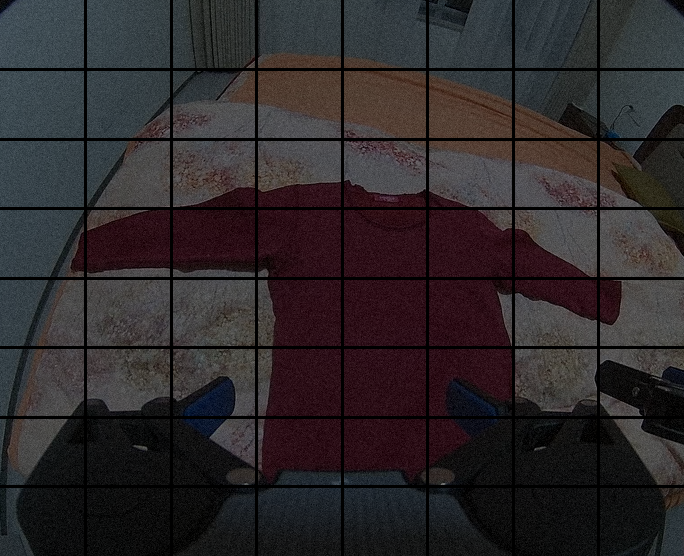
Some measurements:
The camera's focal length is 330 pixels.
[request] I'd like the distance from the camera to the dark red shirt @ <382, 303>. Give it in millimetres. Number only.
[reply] 530
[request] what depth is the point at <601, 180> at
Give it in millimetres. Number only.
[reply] 1110
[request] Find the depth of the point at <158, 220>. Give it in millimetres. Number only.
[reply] 533
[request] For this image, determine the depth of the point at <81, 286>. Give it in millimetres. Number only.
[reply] 468
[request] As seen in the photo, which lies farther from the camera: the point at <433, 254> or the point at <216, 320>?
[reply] point at <433, 254>
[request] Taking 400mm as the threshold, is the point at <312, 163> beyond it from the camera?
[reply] Yes.
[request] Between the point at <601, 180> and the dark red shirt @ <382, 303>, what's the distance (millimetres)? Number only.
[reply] 1347
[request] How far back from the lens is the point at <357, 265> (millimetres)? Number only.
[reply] 556
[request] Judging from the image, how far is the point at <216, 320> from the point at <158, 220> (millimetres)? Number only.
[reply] 232
